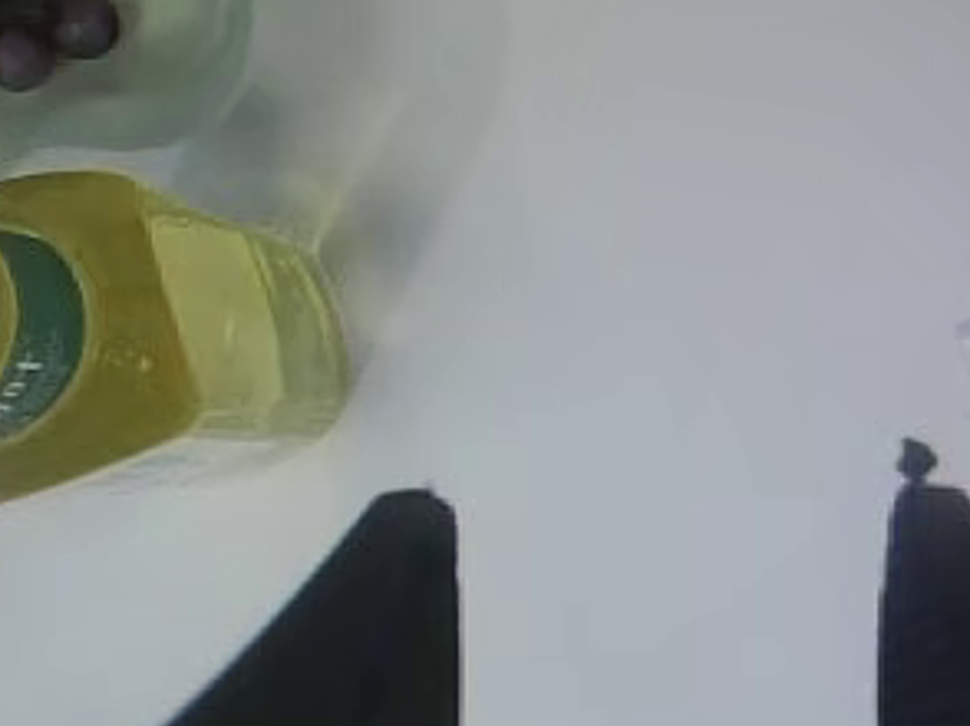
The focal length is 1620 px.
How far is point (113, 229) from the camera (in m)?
0.318
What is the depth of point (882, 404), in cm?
43.6
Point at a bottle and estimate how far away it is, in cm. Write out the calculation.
Pixel: (37, 331)
Endpoints: (3, 182), (19, 495)
Span in pixels = √((19 - 3)² + (495 - 182)²) = 313 px
Physical span ≈ 6.0 cm
Distance = focal length · physical span / span in pixels = 1620 · 6.0 / 313 = 31.1 cm
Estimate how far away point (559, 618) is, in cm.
43.4
